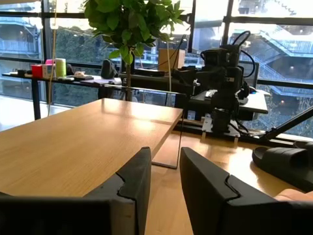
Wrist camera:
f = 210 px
what is distance of point column 205, row 12 to the camera
Measure in centimetres. Round it. Don't use digits.
Two hundred sixty-five centimetres.
What's the depth of the shelf board located at column 80, row 144 in this frame, in centimetres? Round it. Don't use digits.
Twenty-five centimetres.
I need to know if point column 243, row 16 is closer than 110 centimetres to the camera. (yes/no)
No.
Looking at this photo, what's the depth of point column 220, row 10, in centimetres? Round it. Don't use digits.
Two hundred sixty-two centimetres.
Compute the depth of point column 179, row 206 in camera coordinates. Measure in centimetres. Round it. Don't use digits.
Thirty-eight centimetres.
Would you say point column 66, row 151 or point column 59, row 14 is farther from the camera?
Point column 59, row 14.
